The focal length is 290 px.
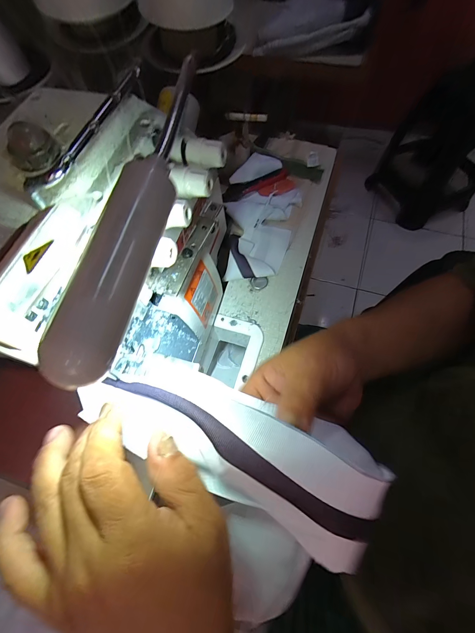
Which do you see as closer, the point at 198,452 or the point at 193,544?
the point at 193,544

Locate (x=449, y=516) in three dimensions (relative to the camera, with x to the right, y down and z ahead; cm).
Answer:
(15.3, 14.4, 20.8)

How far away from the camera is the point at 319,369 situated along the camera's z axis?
20.7 centimetres

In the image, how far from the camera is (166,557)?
0.139 metres

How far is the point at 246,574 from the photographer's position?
0.210 meters

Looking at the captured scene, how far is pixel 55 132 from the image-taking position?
0.191 metres

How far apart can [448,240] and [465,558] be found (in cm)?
163.1

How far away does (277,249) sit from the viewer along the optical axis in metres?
0.394

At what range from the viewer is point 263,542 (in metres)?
0.206

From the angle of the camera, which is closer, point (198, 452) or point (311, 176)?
point (198, 452)

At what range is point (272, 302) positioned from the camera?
1.184ft

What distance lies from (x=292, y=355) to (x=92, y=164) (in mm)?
189

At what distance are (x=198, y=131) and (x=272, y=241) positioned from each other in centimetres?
24.4

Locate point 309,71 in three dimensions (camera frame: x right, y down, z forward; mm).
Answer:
(158, -539, 635)

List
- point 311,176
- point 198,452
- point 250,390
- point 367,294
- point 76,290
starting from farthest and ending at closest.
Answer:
point 367,294, point 311,176, point 250,390, point 198,452, point 76,290

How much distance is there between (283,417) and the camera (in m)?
0.188

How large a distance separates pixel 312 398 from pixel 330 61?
2.298ft

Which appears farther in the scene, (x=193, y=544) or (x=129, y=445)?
(x=129, y=445)

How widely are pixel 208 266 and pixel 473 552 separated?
0.948ft

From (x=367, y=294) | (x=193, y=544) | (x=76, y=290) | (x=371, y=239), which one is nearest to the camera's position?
(x=76, y=290)

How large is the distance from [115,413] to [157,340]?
0.092m

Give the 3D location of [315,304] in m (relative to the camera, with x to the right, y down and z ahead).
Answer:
(0.335, -0.053, 1.232)

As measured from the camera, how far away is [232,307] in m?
0.362
